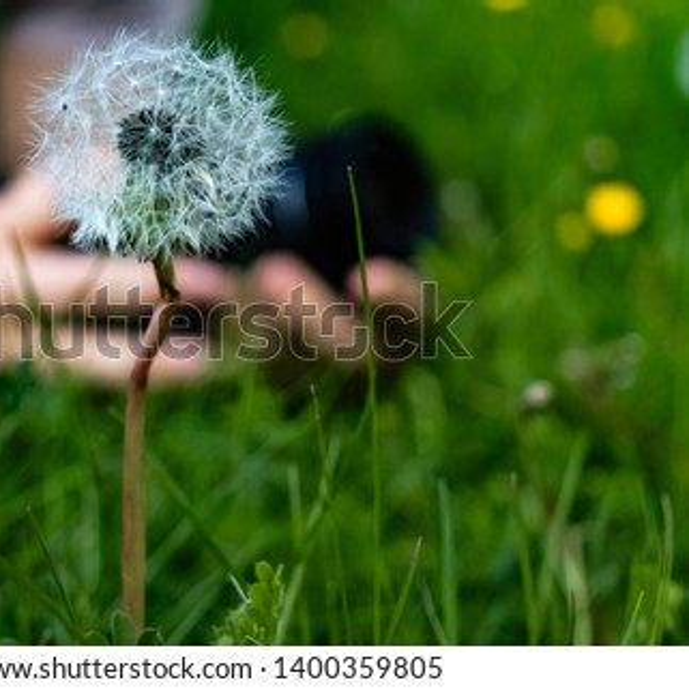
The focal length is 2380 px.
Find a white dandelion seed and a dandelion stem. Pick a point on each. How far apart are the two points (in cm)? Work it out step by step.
White dandelion seed: at (159, 149), depth ~ 40.7 cm
Dandelion stem: at (136, 449), depth ~ 41.8 cm
Gap in the image plane ~ 5.2 cm
Depth gap = 41.8 - 40.7 = 1.1 cm
Distance = sqrt(gap in the image plane**2 + depth gap**2) = sqrt(5.2**2 + 1.1**2) = 5.3 cm
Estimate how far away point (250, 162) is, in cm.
41.6
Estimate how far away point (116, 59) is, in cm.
41.5
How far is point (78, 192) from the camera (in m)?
0.412
